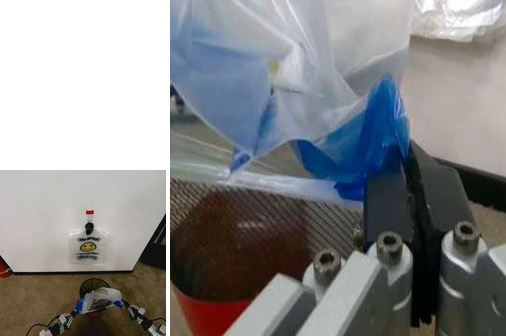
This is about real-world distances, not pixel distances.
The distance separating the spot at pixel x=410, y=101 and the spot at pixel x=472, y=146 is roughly 0.13 metres.
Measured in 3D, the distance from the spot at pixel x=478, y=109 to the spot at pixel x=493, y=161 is 0.07 metres.
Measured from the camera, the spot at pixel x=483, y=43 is 0.44 metres away.
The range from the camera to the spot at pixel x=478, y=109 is 0.47 metres.
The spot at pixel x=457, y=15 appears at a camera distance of 0.41 metres.
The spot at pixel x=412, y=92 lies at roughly 0.55 metres from the camera.
